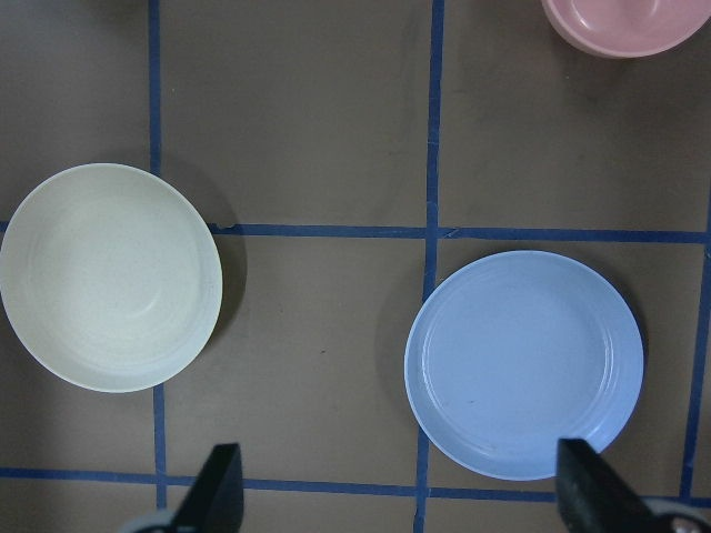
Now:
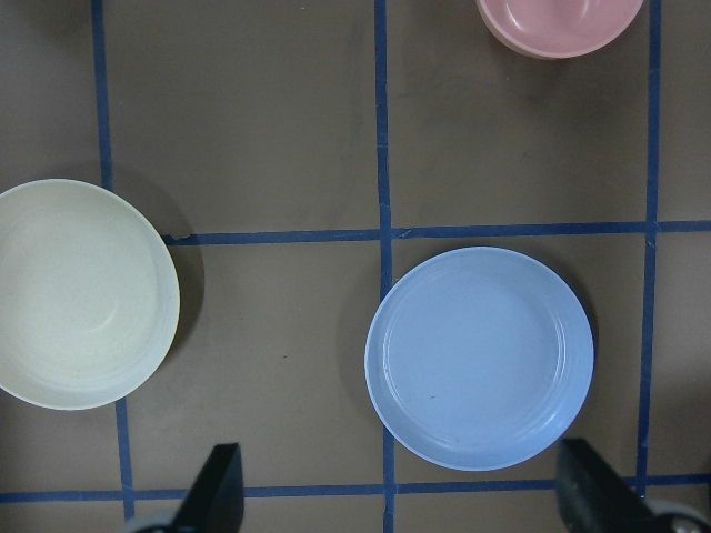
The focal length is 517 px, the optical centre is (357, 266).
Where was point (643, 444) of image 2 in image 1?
[689, 464]
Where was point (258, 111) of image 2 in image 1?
[308, 103]
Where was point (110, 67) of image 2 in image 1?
[164, 53]
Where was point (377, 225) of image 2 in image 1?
[423, 224]
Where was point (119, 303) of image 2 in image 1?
[162, 289]
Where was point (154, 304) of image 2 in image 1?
[197, 292]
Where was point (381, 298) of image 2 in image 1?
[424, 298]
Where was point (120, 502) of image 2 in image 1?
[153, 486]
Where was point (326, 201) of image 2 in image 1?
[372, 197]
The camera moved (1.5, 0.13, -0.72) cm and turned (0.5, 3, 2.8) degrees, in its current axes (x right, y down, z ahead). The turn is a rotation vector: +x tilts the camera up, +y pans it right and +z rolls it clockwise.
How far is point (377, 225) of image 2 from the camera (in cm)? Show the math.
Match in image 1: (423, 224)
Lens distortion: small
With the camera's turn undone = (423, 224) rotated by (-0.5, -3, -2.8) degrees = (394, 226)
Parallax in x = 394 - 377 = 17 px
Pixels from centre = 394 - 357 = 37 px
Depth = (focal length * move right - pixels from centre * move ahead) / parallax = (517 * 1.5 - 37 * (-0.72)) / 17 = (775.5 - (-26.64)) / 17 = 802.14 / 17 = 47.2 cm
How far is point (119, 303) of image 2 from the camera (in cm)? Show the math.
Match in image 1: (162, 289)
Lens distortion: small
With the camera's turn undone = (162, 289) rotated by (-0.5, -3, -2.8) degrees = (132, 304)
Parallax in x = 132 - 119 = 13 px
Pixels from centre = 132 - 357 = -225 px
Depth = (focal length * move right - pixels from centre * move ahead) / parallax = (517 * 1.5 - (-225) * (-0.72)) / 13 = (775.5 - 162) / 13 = 613.5 / 13 = 47.2 cm
